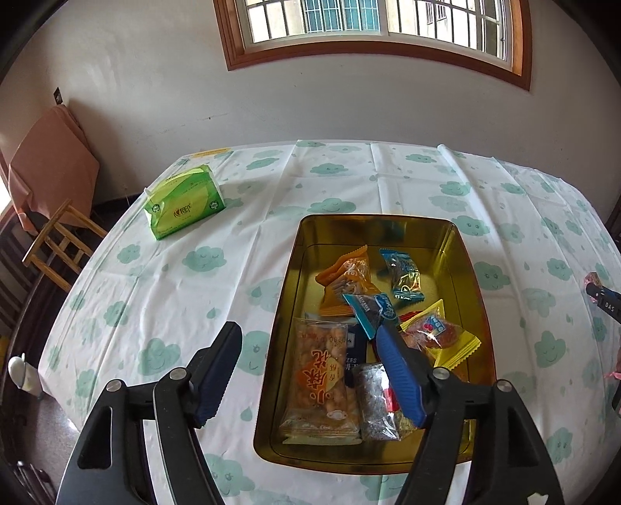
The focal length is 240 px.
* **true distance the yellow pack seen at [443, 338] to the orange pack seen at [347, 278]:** 104 millimeters
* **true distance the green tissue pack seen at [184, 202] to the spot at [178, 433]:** 365 millimeters
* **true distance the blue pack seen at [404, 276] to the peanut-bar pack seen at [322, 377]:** 134 millimeters
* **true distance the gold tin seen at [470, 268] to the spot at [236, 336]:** 208 millimeters
